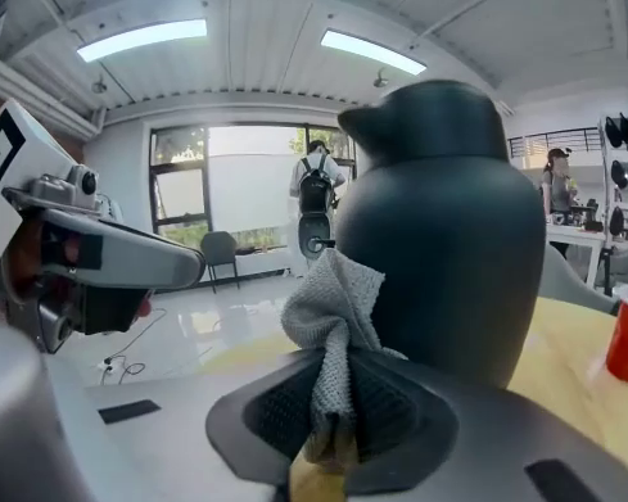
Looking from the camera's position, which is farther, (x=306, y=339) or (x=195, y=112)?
(x=195, y=112)

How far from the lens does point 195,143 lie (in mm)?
2754

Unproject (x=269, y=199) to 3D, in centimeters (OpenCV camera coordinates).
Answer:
(-78.4, -88.2, 329.9)

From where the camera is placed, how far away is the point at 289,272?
10.520ft

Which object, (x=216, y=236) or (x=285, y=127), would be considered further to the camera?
(x=285, y=127)

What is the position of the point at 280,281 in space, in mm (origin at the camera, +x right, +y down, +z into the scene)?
(-501, 459, 2890)

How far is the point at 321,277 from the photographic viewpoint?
0.342 feet

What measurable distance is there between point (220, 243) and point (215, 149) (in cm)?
170.7

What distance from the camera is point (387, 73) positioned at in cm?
211.3

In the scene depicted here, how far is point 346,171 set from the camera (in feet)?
11.88

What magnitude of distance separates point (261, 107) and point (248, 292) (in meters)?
2.85

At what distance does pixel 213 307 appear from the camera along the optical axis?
7.049 ft

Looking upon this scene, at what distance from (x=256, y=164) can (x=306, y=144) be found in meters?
0.97

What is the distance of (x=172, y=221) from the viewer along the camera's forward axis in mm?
2874

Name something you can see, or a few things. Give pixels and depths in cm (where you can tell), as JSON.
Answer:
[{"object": "bunched grey cloth", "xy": [330, 303], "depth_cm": 10.2}, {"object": "kettle", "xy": [448, 240]}]

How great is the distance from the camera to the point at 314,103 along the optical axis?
9.205 ft

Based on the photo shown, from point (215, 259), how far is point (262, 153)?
1950 millimetres

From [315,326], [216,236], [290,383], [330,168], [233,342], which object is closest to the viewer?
[290,383]
